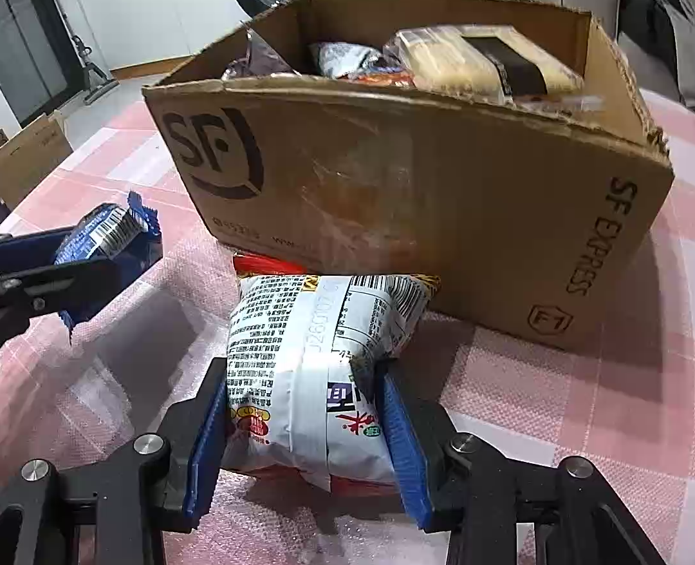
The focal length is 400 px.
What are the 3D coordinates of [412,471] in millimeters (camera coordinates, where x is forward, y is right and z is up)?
(76, 14, -40)

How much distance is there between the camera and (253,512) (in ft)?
0.41

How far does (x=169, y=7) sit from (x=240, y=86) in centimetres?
210.7

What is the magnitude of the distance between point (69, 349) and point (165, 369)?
7.6cm

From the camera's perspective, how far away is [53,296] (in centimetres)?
12.3

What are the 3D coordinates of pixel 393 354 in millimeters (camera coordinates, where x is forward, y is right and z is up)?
(119, 14, -22)

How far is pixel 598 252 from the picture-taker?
0.10 metres

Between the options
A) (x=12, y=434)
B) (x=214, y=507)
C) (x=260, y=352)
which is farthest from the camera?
(x=12, y=434)

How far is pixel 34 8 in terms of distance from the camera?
1.31 meters

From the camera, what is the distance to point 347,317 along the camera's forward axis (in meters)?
0.11

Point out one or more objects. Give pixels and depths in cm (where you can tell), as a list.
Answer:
- white snack bag (313,362): 10.0 cm
- dark band (514,67)
- cardboard box (415,199): 12.4 cm

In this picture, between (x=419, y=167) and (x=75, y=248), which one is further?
(x=75, y=248)

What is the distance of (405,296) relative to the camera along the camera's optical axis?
125 mm

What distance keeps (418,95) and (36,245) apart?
19.5 cm

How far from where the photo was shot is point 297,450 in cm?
9.6

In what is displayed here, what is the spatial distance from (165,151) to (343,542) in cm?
32.5

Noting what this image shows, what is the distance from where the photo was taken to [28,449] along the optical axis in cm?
14.3

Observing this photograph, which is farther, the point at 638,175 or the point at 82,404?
the point at 82,404
